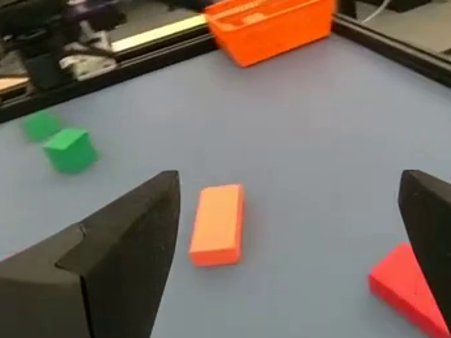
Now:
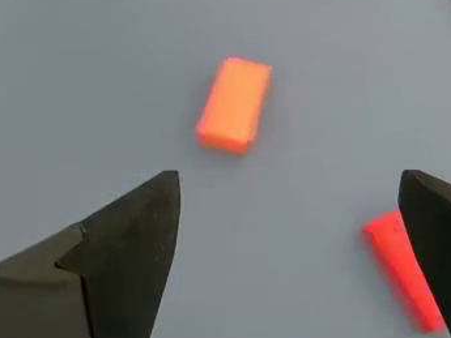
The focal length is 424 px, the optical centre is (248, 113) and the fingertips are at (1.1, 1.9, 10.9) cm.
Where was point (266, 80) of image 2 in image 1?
[239, 194]
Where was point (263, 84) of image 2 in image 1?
[237, 198]
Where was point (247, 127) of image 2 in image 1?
[233, 235]
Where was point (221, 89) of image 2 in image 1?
[201, 215]
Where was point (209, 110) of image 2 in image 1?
[195, 234]
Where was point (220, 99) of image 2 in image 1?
[201, 223]
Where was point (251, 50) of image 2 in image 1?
[225, 180]
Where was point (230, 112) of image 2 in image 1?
[213, 230]
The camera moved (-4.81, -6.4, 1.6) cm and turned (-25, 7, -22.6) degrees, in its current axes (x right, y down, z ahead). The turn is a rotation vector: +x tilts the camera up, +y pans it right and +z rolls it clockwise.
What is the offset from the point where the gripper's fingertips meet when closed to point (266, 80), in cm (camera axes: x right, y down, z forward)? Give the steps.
Same point in image 1: (239, 194)
Lens distortion: small
Corrected for the turn = (239, 194) rotated by (25, -7, 22.6) degrees = (193, -10)
Disparity in y = -10 - 80 = -90 px
Pixels from centre = -10 - 113 = -123 px
Depth = (focal length * move down - pixels from centre * move ahead) / disparity = (424 * (-6.4) - (-123) * 1.6) / (-90) = (-2713.6 - (-196.8)) / (-90) = -2516.8 / (-90) = 28.0 cm
Right of the camera = (x - centre x) * depth / focal length = (266 - 248) * 28.0 / 424 = 1.2 cm
Down from the camera = (y - centre y) * depth / focal length = (80 - 113) * 28.0 / 424 = -2.2 cm
From the fingertips = (right, down, depth) - fingertips = (1.2, -2.2, 28.0) - (1.1, 1.9, 10.9) = (0.1, -4.1, 17.1) cm
Would closing now pinch that exact spot? no
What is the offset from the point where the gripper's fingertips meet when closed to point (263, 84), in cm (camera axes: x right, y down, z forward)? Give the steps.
Same point in image 1: (237, 198)
Lens distortion: small
Corrected for the turn = (237, 198) rotated by (25, -7, 22.6) degrees = (189, -7)
Disparity in y = -7 - 84 = -91 px
Pixels from centre = -7 - 113 = -120 px
Depth = (focal length * move down - pixels from centre * move ahead) / disparity = (424 * (-6.4) - (-120) * 1.6) / (-91) = (-2713.6 - (-192)) / (-91) = -2521.6 / (-91) = 27.7 cm
Right of the camera = (x - centre x) * depth / focal length = (263 - 248) * 27.7 / 424 = 1.0 cm
Down from the camera = (y - centre y) * depth / focal length = (84 - 113) * 27.7 / 424 = -1.9 cm
From the fingertips = (right, down, depth) - fingertips = (1.0, -1.9, 27.7) - (1.1, 1.9, 10.9) = (-0.1, -3.8, 16.8) cm
Would closing now pinch that exact spot? no
